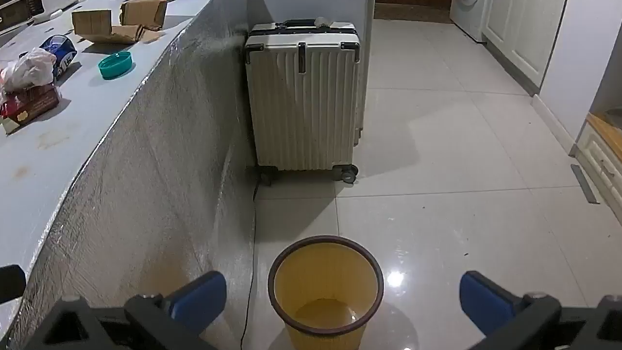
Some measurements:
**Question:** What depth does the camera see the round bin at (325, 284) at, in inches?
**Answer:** Around 36.5 in.

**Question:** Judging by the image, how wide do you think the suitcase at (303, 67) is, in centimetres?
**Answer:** Around 34.0 cm.

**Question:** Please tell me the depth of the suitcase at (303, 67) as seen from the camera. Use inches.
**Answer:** Around 40.0 in.

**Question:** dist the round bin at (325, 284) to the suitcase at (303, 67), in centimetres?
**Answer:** Around 61.6 cm.

